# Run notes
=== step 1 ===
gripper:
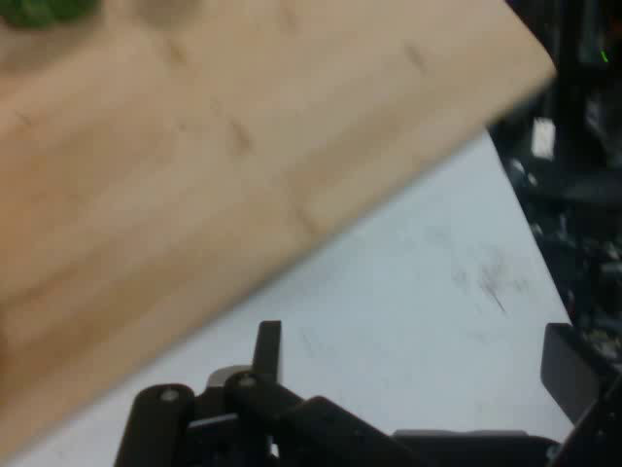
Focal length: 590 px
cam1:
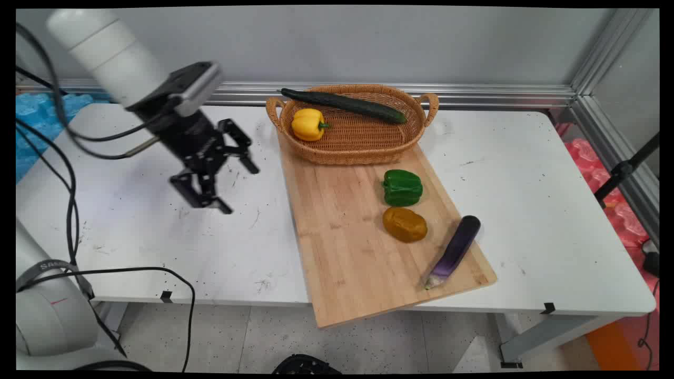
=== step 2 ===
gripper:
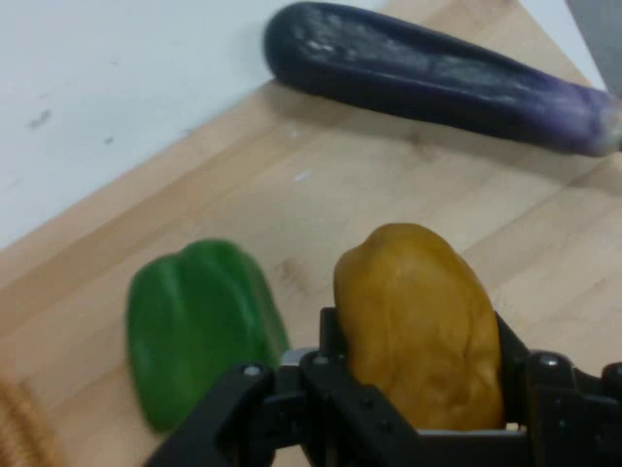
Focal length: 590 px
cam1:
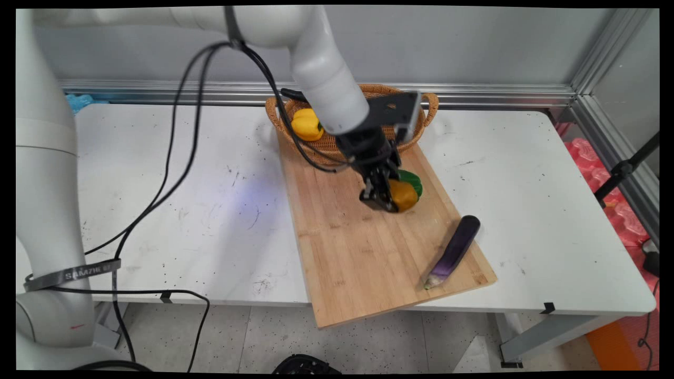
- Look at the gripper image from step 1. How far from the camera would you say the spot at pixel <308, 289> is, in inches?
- 14.0 in or so.
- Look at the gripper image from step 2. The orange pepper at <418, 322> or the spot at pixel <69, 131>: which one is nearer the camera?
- It looks like the orange pepper at <418, 322> is nearer.
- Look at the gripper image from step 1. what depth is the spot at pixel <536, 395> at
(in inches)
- Depth: 13.3 in.
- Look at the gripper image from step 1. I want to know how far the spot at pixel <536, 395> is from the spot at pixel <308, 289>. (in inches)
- Just about 5.6 in.
